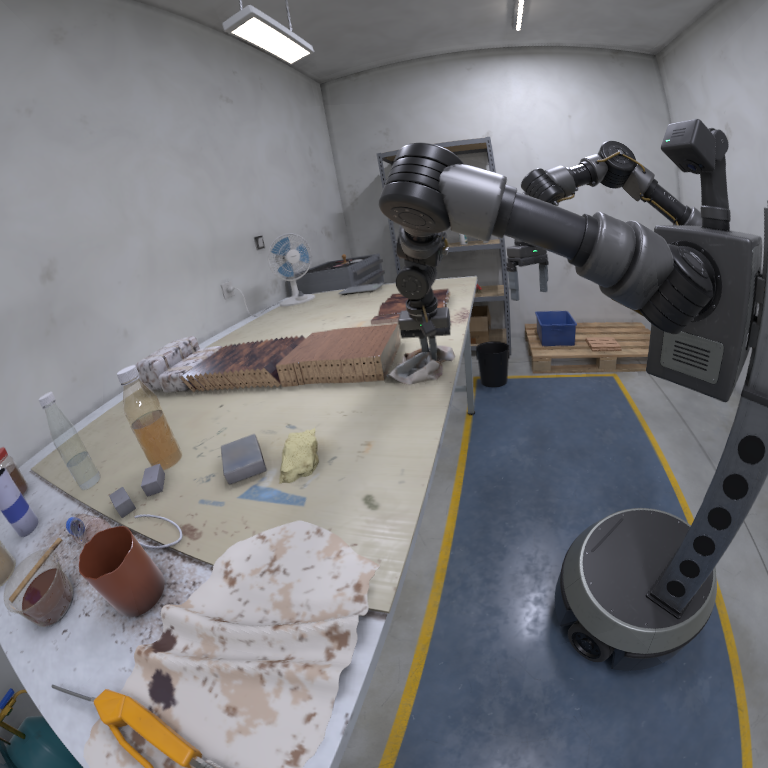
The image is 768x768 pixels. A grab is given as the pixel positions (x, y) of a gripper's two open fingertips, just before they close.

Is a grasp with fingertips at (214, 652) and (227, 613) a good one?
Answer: Yes

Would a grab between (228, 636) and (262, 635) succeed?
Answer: No

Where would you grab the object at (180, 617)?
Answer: [[242, 655], [248, 617]]

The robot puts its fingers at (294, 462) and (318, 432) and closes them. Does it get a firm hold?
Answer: No

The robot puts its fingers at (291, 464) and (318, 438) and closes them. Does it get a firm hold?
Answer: No

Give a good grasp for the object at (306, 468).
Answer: [[279, 469], [323, 448]]

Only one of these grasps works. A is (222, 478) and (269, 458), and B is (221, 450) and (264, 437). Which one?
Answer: A

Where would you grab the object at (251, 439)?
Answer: [[221, 469], [267, 452]]

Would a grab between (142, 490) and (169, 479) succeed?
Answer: Yes

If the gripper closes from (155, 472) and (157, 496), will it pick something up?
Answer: No

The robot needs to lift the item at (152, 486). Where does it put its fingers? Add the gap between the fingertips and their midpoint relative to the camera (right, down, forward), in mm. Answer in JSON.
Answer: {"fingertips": [[139, 491], [172, 478]], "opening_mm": 76, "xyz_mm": [-419, 186, 546]}

